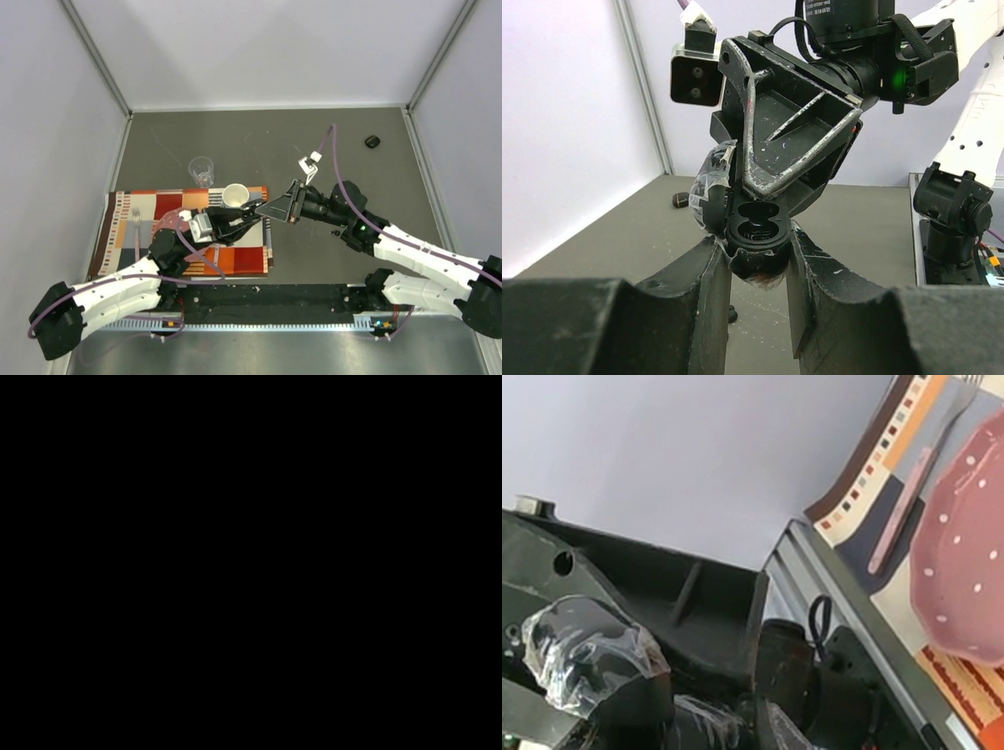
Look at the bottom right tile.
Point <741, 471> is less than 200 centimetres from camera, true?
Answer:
yes
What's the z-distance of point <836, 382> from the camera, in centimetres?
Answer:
Maybe 70.6 centimetres.
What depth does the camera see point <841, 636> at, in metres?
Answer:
Depth: 0.599 metres.
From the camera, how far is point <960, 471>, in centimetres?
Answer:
The camera is 52.2 centimetres from point <960, 471>.
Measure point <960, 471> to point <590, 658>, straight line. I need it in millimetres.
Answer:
447 millimetres
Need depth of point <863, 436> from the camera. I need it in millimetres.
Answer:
710 millimetres or so.
